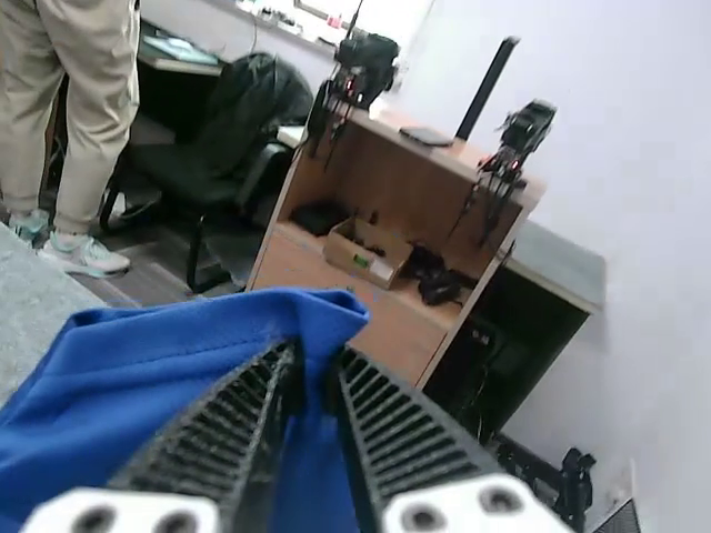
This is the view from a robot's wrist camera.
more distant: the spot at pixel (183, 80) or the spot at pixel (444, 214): the spot at pixel (183, 80)
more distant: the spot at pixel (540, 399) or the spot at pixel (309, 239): the spot at pixel (540, 399)
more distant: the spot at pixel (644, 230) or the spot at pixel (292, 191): the spot at pixel (644, 230)
